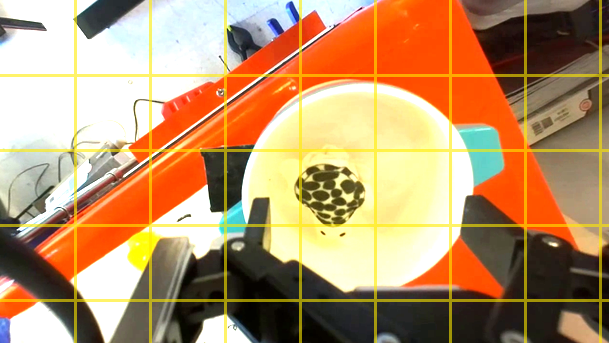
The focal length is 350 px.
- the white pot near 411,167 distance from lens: 22 cm
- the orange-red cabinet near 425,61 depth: 23 cm
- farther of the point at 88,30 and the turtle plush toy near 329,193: The point at 88,30
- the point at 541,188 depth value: 25 cm
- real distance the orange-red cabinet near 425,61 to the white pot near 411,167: 7 cm
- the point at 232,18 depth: 115 cm
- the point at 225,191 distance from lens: 25 cm
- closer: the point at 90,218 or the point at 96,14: The point at 90,218
